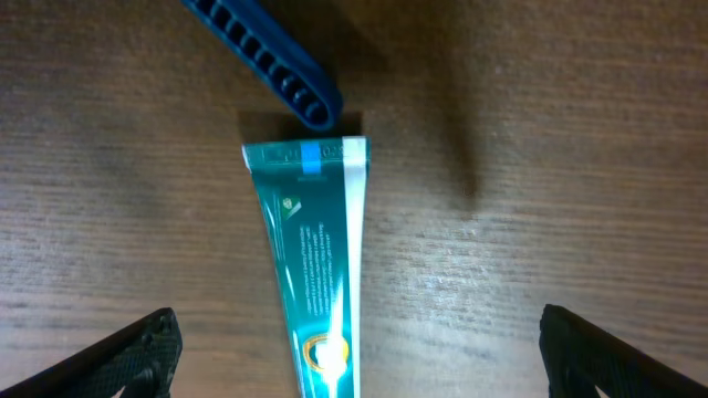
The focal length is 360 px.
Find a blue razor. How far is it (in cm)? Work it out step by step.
Pixel: (237, 18)
Opposite edges: (252, 68), (286, 34)
Size in the image = sqrt((286 - 252)^2 + (68 - 34)^2) = 48 px
Real size ≈ 1.2 cm
Distance = focal length * real size / size in the image = 360 * 1.2 / 48 = 9.0 cm
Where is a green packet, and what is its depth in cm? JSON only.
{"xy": [308, 173], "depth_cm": 10.2}
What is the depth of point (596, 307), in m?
0.136
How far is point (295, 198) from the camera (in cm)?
10.2
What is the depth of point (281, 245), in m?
0.106
